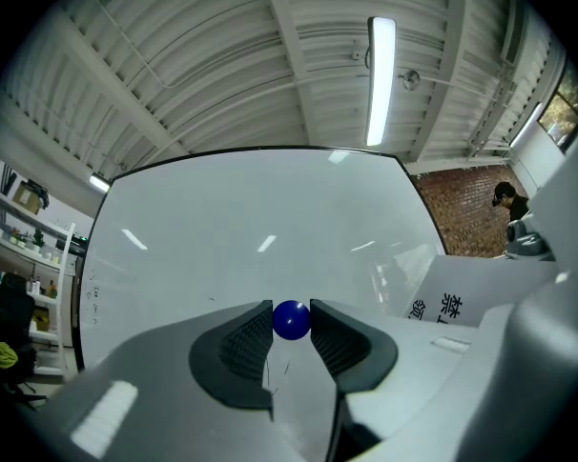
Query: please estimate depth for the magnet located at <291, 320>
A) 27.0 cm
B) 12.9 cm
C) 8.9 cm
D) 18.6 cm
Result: C) 8.9 cm
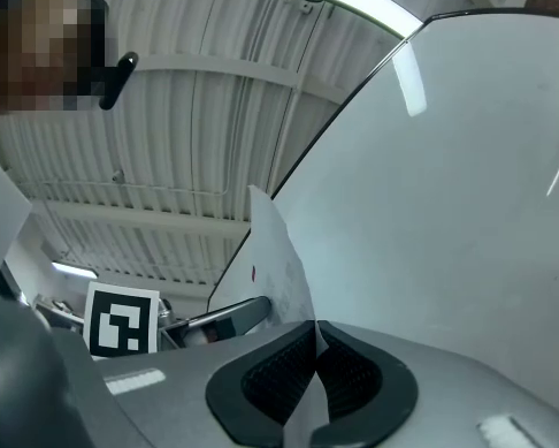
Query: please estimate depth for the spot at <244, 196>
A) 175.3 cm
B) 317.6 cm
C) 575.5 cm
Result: A) 175.3 cm
